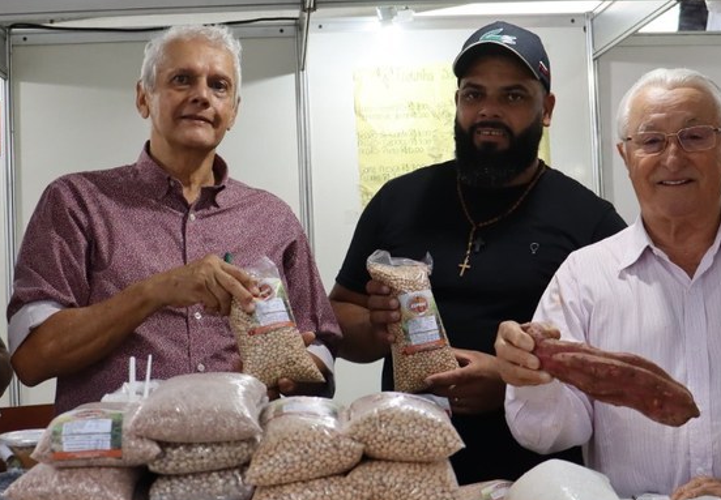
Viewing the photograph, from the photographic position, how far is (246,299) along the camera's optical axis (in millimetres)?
1931

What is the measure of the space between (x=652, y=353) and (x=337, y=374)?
225 centimetres

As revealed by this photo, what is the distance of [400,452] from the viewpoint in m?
1.31

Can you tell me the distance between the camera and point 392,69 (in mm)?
4093

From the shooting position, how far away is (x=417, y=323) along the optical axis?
214cm

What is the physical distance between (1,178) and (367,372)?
5.31 ft

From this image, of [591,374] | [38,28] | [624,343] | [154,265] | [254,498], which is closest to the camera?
[254,498]

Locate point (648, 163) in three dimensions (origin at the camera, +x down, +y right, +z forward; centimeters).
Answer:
(-16, 53, 189)

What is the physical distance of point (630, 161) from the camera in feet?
6.37

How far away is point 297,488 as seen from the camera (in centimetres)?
130

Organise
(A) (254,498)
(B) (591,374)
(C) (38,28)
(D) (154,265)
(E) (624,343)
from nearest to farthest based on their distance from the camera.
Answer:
(A) (254,498) → (B) (591,374) → (E) (624,343) → (D) (154,265) → (C) (38,28)

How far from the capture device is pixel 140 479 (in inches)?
54.6

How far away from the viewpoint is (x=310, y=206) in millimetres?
3985

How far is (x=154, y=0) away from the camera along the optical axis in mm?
3095

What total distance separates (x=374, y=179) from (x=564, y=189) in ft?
5.16

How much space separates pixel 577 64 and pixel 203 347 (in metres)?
2.49

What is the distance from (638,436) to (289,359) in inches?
26.3

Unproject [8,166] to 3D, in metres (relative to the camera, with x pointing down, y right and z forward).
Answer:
(-0.33, -1.36, 4.03)

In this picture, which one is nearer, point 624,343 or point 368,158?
point 624,343

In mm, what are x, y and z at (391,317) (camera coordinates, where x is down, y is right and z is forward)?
(145, 67, 2237)

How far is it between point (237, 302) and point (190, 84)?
0.57m

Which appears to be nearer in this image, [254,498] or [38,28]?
[254,498]

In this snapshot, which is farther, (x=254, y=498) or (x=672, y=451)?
(x=672, y=451)
